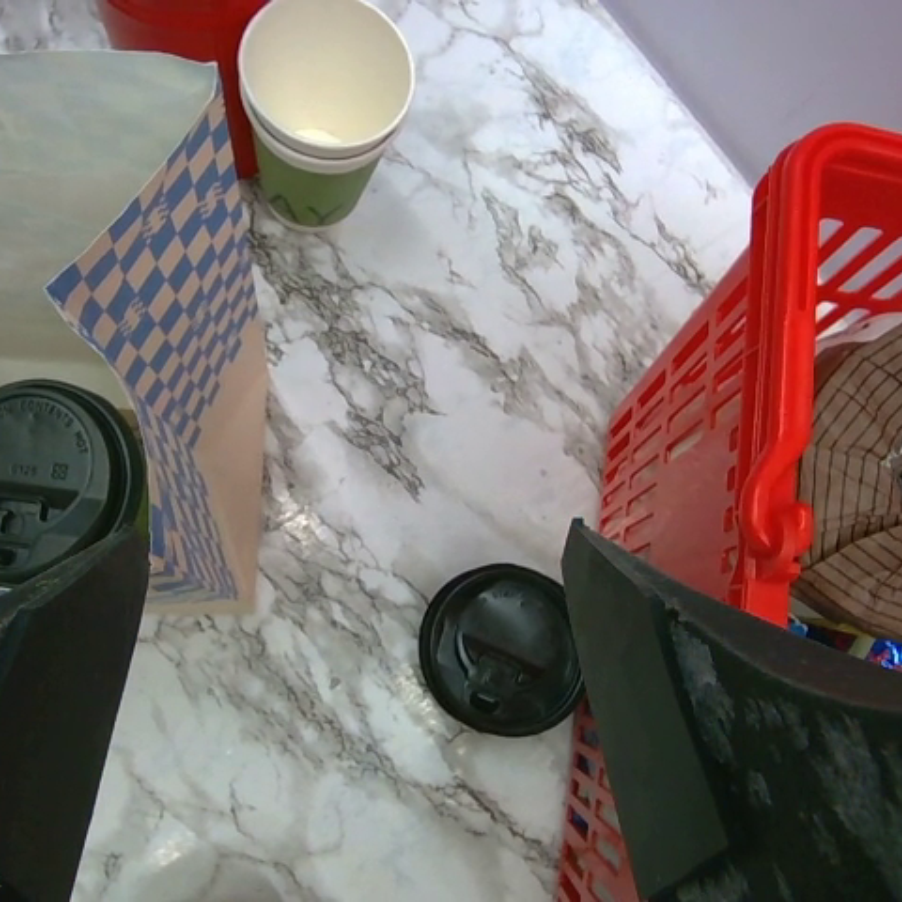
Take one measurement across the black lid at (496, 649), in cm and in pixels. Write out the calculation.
Actual span: about 9.0 cm
Opposite edges: (479, 569), (515, 735)
Span in the image = sqrt((515 - 479)^2 + (735 - 569)^2) = 170 px
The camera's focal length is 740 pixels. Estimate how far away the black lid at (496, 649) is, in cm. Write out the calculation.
Distance from the camera = focal length * actual span / span in the image = 740 * 9.0 / 170 = 39.2 cm
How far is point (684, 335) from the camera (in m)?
0.352
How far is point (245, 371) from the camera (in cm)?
39.4
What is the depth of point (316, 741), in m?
0.418
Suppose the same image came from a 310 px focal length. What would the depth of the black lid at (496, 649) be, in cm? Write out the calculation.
Distance from the camera = focal length * actual span / span in the image = 310 * 9.0 / 170 = 16.4 cm
